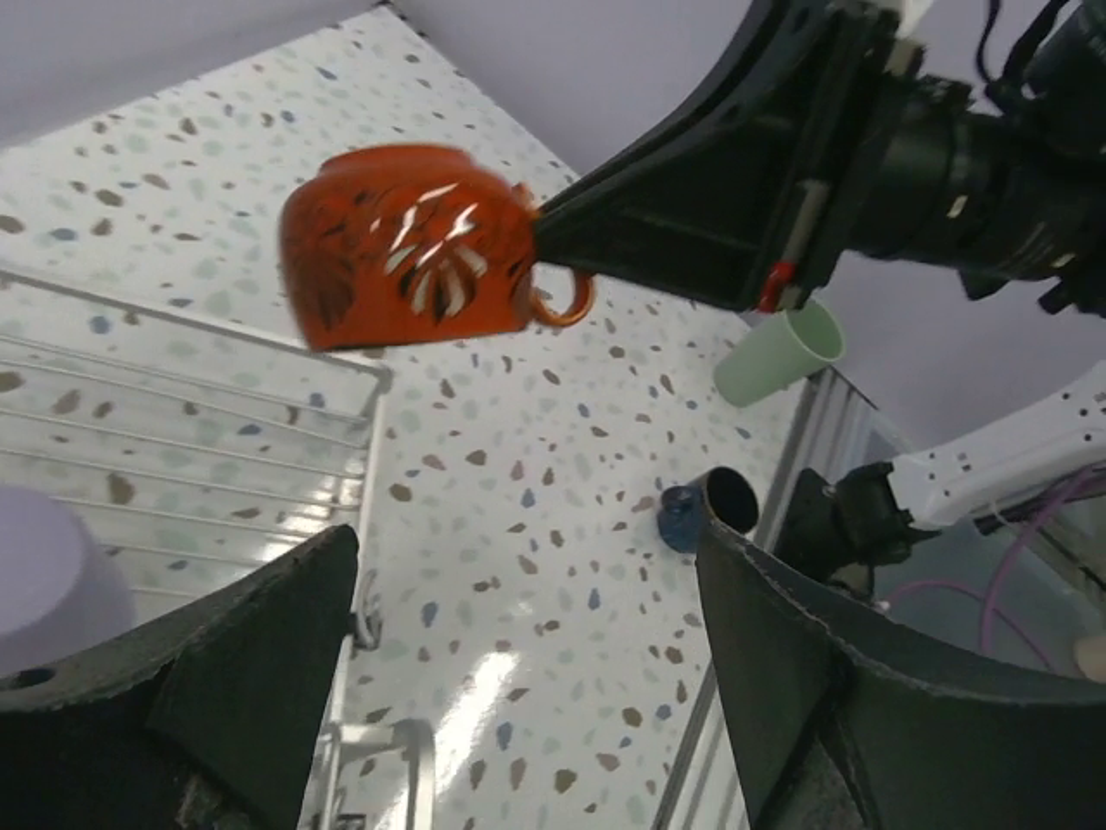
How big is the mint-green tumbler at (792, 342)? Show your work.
Real span ≈ 14.5 cm
Endpoints: (715, 381), (835, 321)
Span in the image = √((835 − 715)² + (381 − 321)²) = 134 px
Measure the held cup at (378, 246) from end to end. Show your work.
Real span ≈ 7.8 cm
Endpoints: (279, 256), (532, 231)
Span in the image = √((532 − 279)² + (256 − 231)²) = 254 px
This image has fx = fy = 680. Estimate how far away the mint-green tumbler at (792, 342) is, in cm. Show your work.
Depth = focal length × real span / span in the image = 680 × 14.5 / 134 = 73.6 cm
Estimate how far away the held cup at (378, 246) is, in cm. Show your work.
Depth = focal length × real span / span in the image = 680 × 7.8 / 254 = 20.9 cm
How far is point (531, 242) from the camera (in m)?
0.22
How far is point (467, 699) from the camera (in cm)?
48.7
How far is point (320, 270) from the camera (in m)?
0.20
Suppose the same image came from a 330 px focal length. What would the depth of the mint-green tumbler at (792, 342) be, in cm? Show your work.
Depth = focal length × real span / span in the image = 330 × 14.5 / 134 = 35.7 cm
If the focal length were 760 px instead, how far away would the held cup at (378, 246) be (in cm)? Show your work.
Depth = focal length × real span / span in the image = 760 × 7.8 / 254 = 23.3 cm
